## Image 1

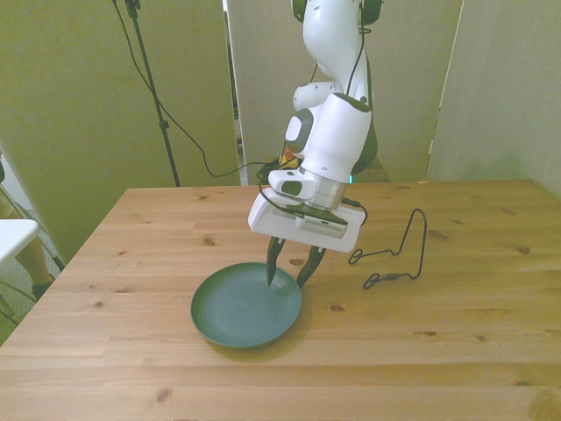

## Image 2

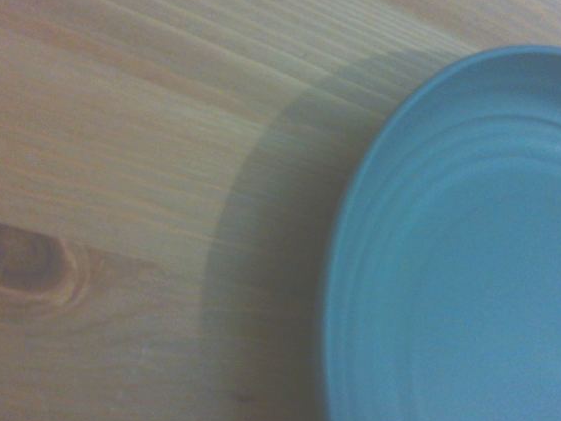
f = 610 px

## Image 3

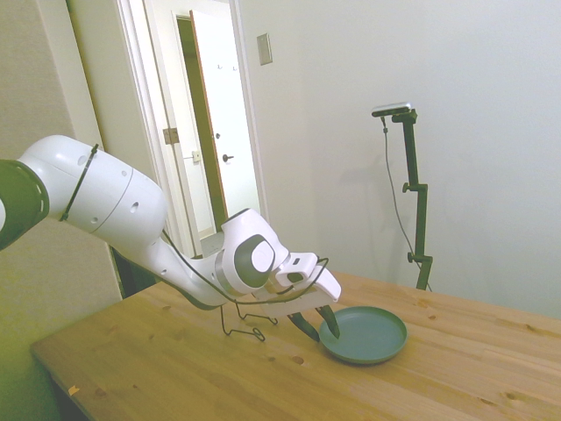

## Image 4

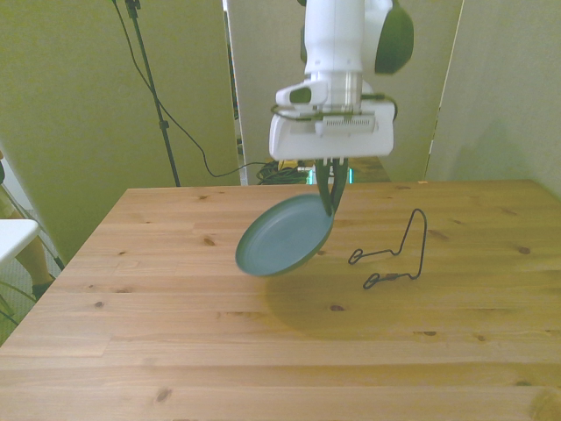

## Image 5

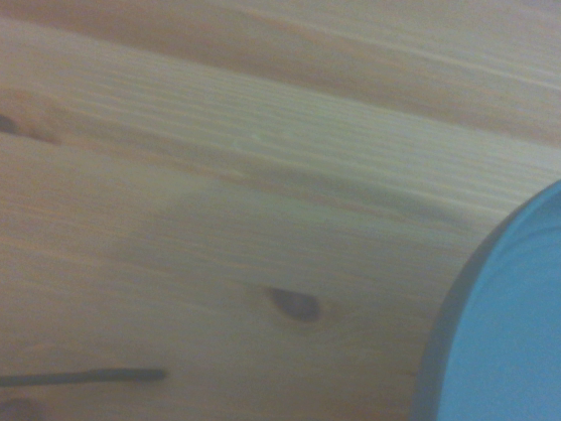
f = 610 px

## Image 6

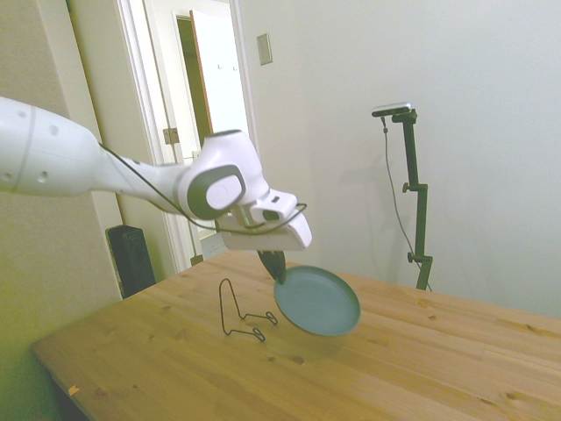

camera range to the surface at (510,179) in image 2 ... 0.18 m
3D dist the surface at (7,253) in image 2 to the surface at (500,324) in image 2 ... 0.13 m
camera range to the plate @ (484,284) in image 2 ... 0.17 m
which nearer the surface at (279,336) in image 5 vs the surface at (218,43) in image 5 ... the surface at (279,336) in image 5
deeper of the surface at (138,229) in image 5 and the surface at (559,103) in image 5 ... the surface at (559,103) in image 5
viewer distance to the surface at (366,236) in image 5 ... 0.32 m
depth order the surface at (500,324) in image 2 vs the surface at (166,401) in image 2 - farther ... the surface at (500,324) in image 2
